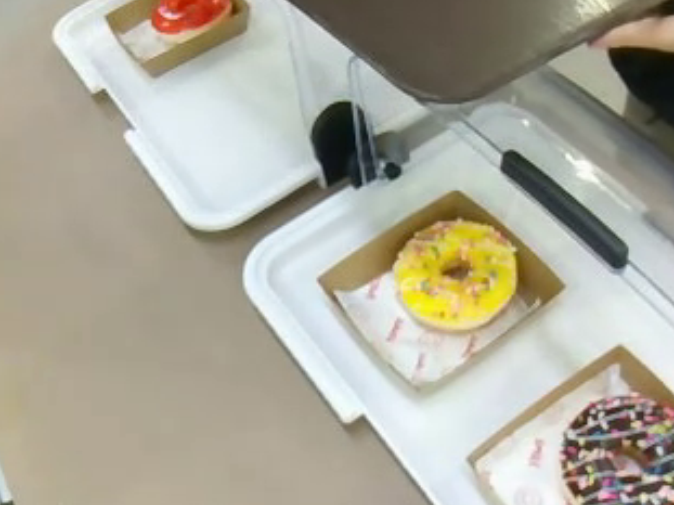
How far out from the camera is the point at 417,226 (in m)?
0.628

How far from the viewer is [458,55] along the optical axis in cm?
43.4

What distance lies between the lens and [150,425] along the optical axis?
1.942 feet

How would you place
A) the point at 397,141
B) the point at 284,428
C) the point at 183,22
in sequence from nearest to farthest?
1. the point at 284,428
2. the point at 397,141
3. the point at 183,22

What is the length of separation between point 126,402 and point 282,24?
1.527ft

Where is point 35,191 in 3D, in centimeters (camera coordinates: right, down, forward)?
(-31.1, -6.7, 77.7)

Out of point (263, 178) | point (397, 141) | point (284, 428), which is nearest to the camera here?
point (284, 428)

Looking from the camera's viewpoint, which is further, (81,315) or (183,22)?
(183,22)

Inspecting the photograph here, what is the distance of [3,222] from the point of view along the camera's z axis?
2.491ft

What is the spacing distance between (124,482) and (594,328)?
37.7 cm

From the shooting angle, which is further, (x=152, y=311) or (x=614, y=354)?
(x=152, y=311)

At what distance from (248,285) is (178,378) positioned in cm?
9.3

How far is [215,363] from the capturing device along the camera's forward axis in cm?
61.8

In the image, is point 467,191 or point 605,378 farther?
point 467,191

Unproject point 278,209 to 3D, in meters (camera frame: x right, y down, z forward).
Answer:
(-0.052, -0.039, 0.702)

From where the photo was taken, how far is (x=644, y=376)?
20.26 inches

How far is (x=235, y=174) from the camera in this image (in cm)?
73.1

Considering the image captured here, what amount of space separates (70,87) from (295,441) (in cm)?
53.1

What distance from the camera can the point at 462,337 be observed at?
0.575m

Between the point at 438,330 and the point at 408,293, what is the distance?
3.8 centimetres

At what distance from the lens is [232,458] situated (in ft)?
1.859

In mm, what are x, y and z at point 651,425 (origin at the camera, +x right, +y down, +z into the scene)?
(210, 110, 485)

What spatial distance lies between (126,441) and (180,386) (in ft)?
0.201
